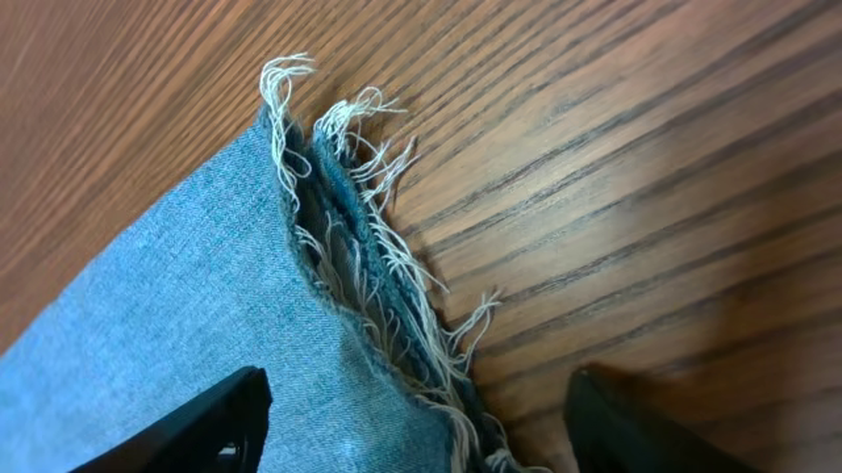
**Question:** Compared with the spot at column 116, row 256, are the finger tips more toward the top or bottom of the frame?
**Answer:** Bottom.

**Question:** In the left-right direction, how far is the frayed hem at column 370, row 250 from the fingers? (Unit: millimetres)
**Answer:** 13 mm to the left.

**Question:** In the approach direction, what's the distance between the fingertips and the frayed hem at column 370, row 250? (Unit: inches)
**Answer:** 1.3 in.

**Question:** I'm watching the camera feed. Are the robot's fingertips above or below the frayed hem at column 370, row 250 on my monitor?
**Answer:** Below.

